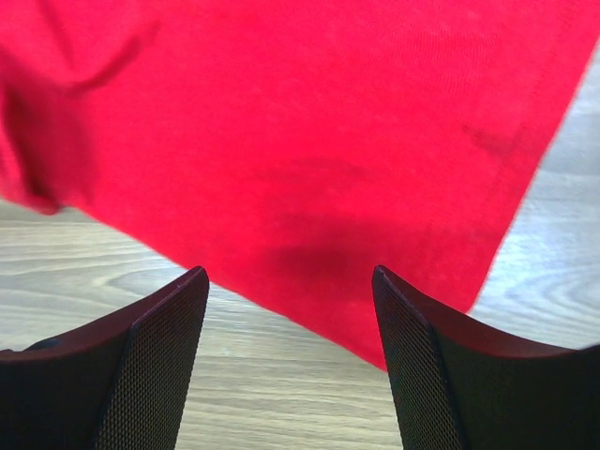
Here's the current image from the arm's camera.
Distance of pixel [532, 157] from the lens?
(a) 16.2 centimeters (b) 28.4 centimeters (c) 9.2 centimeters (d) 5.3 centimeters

a

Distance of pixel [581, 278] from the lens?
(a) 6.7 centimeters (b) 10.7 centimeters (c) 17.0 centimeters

c

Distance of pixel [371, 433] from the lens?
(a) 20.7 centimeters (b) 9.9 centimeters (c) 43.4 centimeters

a

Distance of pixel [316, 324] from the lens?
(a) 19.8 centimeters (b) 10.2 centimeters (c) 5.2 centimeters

a

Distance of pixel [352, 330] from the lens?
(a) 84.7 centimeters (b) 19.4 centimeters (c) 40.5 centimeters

b

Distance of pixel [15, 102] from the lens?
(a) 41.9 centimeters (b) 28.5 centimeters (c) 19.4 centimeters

c

